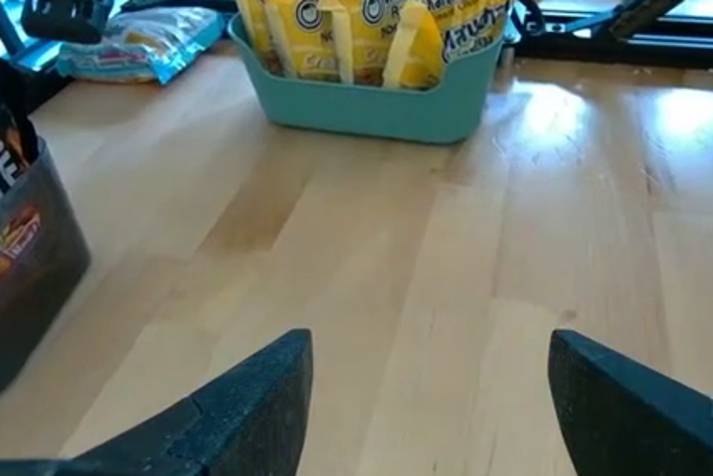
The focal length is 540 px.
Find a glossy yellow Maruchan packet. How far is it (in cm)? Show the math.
Position in the image: (300, 31)
Edge pixels: (274, 39), (330, 30)
Span in pixels = sqrt((330 - 274)^2 + (39 - 30)^2) = 57 px
True span: about 4.3 cm
Depth = focal length * true span / span in pixels = 540 * 4.3 / 57 = 40.7 cm
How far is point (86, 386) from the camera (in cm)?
28.4
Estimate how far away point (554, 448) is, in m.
0.247
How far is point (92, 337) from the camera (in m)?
0.307
